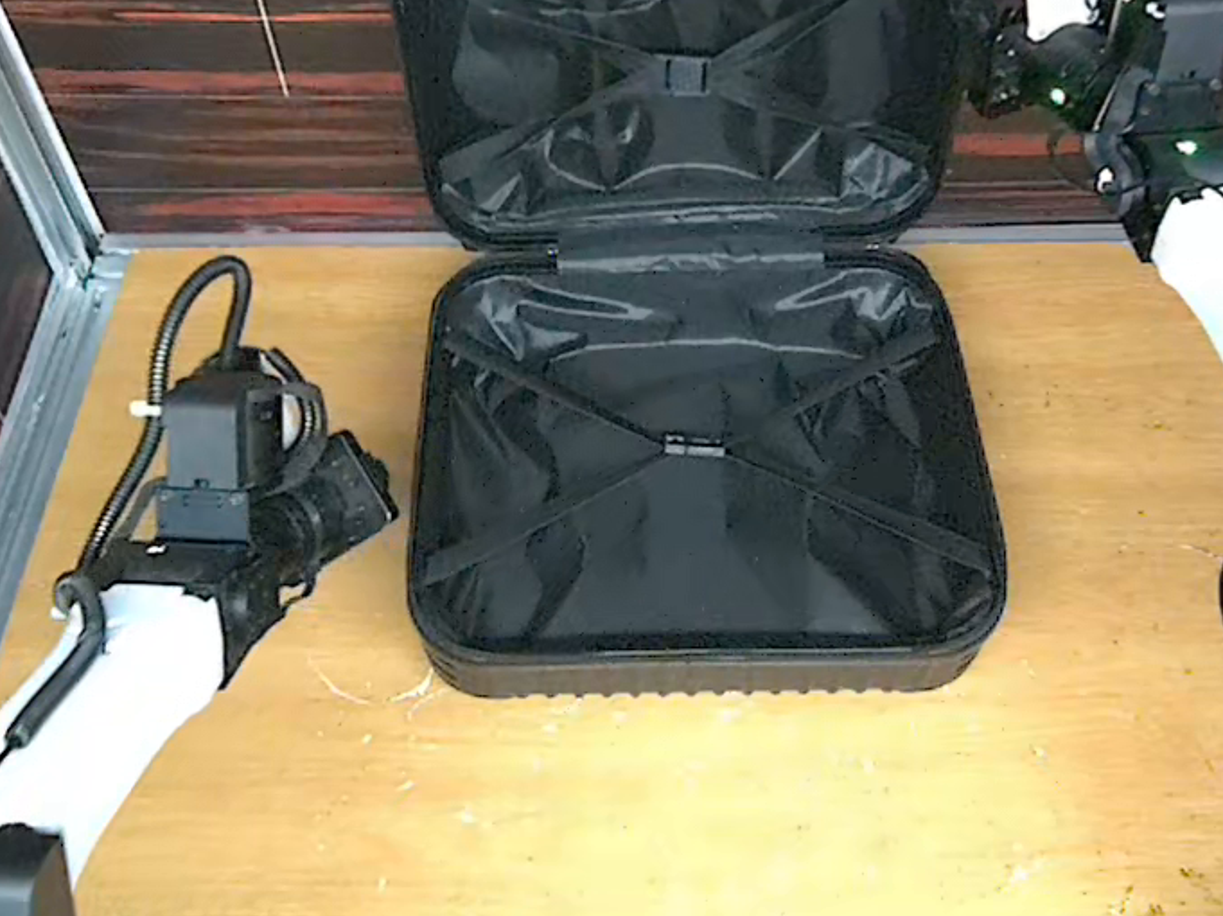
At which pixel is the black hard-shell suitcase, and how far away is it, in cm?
(685, 56), 97.8 cm
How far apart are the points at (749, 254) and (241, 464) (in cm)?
51.7
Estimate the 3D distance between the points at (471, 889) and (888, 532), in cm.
36.6
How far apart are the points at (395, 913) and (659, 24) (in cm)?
66.7
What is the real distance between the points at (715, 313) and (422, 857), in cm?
49.5
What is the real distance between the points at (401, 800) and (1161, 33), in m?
0.683
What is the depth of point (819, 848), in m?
0.883
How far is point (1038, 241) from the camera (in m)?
1.205
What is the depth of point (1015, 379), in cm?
112.1
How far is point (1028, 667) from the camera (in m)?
0.953
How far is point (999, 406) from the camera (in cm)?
110.4
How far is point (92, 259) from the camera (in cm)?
124.3
